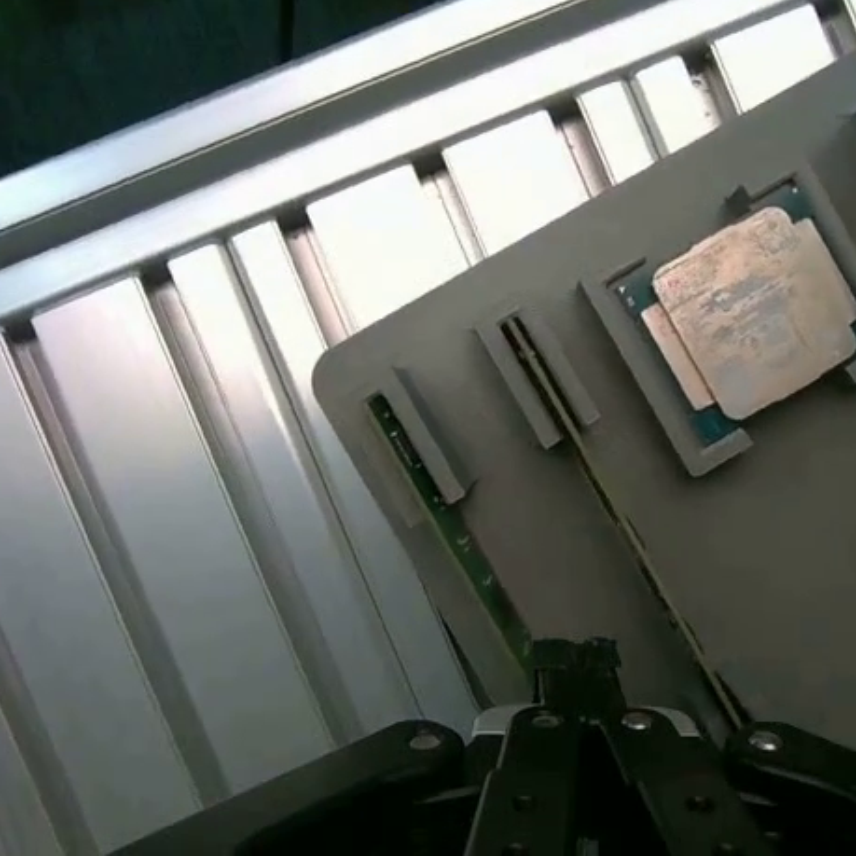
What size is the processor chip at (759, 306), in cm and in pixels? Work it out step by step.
Actual span ≈ 4.3 cm
Endpoints: (718, 232), (803, 385)
Span in the image = √((803 − 718)² + (385 − 232)²) = 175 px
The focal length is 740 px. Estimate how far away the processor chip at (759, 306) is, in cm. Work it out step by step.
Depth = focal length × actual span / span in the image = 740 × 4.3 / 175 = 18.2 cm
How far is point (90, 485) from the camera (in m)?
0.200
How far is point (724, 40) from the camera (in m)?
0.201
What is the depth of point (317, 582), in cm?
19.9
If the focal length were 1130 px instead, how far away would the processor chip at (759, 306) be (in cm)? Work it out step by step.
Depth = focal length × actual span / span in the image = 1130 × 4.3 / 175 = 27.8 cm
